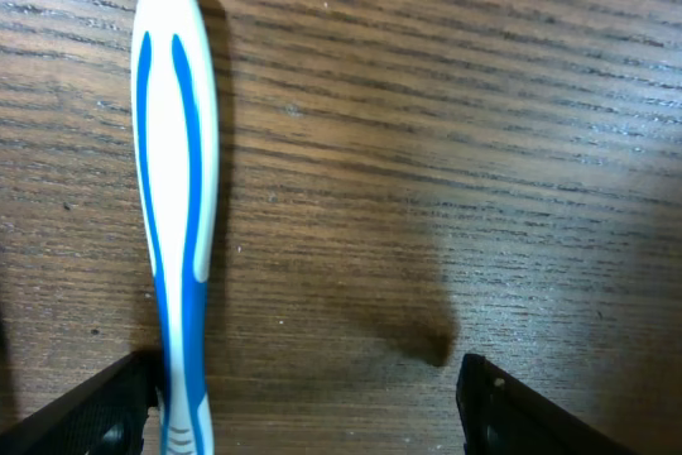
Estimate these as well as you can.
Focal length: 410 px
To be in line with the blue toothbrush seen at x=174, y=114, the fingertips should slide 2.1 cm left.
